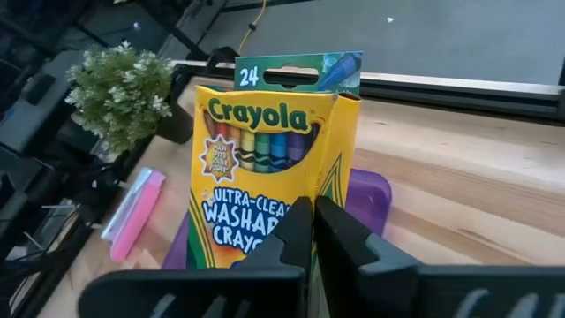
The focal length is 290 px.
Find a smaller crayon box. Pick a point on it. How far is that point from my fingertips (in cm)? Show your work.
Where the fingertips would meet: pixel (315, 207), depth ~ 10.9 cm
Smaller crayon box: pixel (274, 142), depth ~ 11.8 cm
Ahead = object depth - fingertip depth = 11.8 - 10.9 = 0.9 cm
Right of the fingertips ~ -1.6 cm
Down from the fingertips ~ -2.5 cm
Distance = sqrt(ahead**2 + right**2 + down**2) = sqrt(0.9**2 + (-1.6)**2 + (-2.5)**2) = 3.1 cm
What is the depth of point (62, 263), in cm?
62.4
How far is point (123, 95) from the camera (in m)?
0.449
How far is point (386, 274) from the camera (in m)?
0.047
